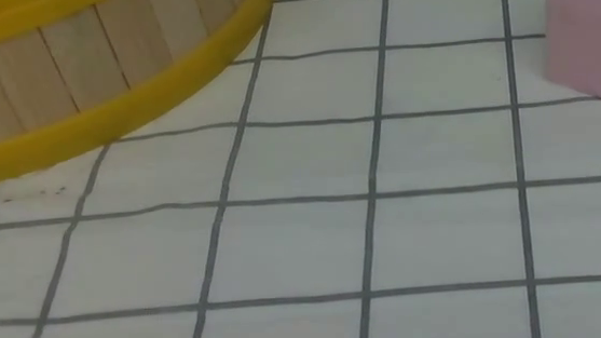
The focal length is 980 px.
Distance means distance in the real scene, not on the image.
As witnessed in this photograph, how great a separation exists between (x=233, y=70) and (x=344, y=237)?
0.106m

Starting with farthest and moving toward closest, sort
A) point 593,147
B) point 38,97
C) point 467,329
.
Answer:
point 38,97 → point 593,147 → point 467,329

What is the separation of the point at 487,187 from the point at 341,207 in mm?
46

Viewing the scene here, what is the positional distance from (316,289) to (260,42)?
13.4cm

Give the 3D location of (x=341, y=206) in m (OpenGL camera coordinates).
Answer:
(0.013, -0.012, -0.305)

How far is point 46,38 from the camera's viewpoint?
1.075 ft

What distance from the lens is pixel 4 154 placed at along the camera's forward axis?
1.166ft

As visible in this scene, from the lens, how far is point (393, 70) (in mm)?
350

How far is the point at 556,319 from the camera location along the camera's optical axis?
0.257 metres

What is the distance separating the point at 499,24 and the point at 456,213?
0.333 ft

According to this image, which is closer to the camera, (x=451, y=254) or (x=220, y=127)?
(x=451, y=254)

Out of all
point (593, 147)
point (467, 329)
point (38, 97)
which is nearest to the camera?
point (467, 329)

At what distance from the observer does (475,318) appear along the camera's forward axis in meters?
0.262

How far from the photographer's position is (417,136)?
32.0 centimetres

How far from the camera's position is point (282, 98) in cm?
35.2

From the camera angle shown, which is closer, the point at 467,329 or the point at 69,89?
the point at 467,329

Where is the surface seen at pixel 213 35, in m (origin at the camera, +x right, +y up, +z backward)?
(-0.032, 0.049, -0.370)

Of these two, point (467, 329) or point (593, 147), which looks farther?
point (593, 147)

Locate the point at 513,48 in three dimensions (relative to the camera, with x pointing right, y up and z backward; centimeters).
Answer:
(7.7, 4.4, -34.9)

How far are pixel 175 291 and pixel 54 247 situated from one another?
2.06 inches

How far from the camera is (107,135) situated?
360 mm

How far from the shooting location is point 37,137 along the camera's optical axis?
35.1 cm

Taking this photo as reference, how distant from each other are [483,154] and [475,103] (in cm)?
2.7
